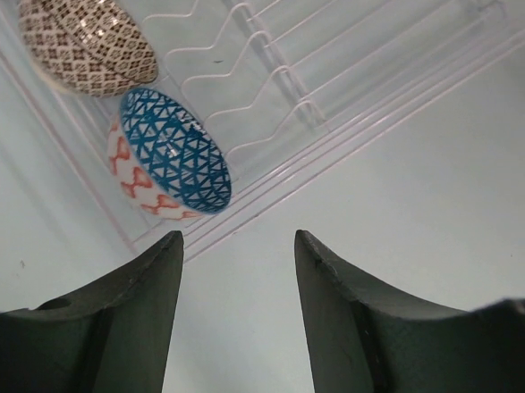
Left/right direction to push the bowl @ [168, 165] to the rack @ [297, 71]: right.
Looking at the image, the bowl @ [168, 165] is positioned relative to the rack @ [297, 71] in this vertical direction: down.
